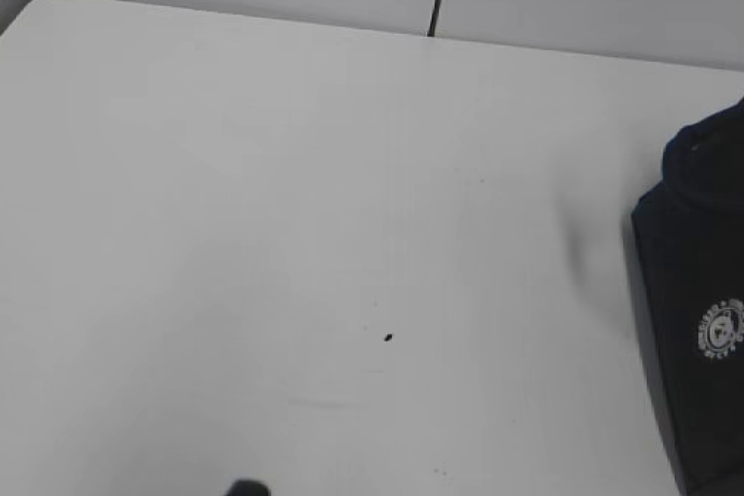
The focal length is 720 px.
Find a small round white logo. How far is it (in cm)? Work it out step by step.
Position in the image: (719, 330)
Opposite edges: (706, 311), (738, 343)
Size in pixels = √((738 - 706)² + (343 - 311)²) = 45 px
Physical size ≈ 2.2 cm
Depth = focal length · physical size / size in pixels = 720 · 2.2 / 45 = 35.2 cm
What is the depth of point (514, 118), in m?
0.504
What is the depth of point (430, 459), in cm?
33.0
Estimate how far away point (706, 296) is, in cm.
34.8
